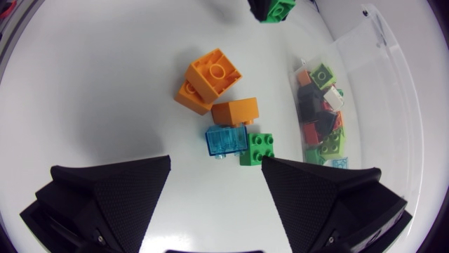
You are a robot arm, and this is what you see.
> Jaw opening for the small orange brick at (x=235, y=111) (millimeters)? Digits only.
22
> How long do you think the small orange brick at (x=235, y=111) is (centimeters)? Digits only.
4.3
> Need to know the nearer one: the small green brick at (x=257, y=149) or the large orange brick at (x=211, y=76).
large orange brick
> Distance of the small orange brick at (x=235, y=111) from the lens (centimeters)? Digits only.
13.2
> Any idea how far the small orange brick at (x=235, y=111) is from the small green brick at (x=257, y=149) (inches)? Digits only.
1.9
